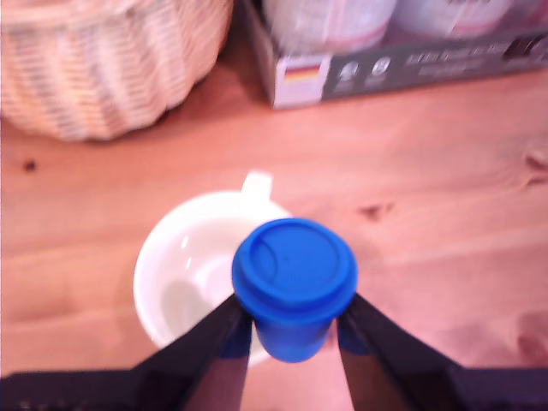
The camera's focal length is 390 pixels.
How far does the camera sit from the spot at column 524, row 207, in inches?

I'd say 12 inches.

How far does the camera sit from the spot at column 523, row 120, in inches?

I'd say 13 inches.

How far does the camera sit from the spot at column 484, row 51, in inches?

I'd say 12 inches.

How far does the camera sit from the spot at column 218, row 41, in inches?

I'd say 12 inches.

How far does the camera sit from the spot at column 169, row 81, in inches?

I'd say 10 inches.

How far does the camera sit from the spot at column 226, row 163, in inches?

I'd say 12 inches.

